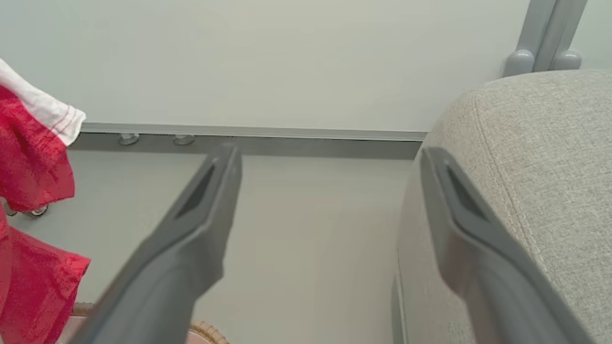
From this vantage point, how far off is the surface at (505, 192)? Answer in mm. 304 millimeters
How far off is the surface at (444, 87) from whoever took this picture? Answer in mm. 694 millimeters
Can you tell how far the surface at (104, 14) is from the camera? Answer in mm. 640 millimeters
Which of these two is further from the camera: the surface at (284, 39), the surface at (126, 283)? The surface at (284, 39)
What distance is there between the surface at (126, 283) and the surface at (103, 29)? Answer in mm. 684 millimeters
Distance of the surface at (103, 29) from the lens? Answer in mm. 657 millimeters
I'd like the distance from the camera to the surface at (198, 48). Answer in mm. 673 millimeters
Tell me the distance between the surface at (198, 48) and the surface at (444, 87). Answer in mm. 387 millimeters
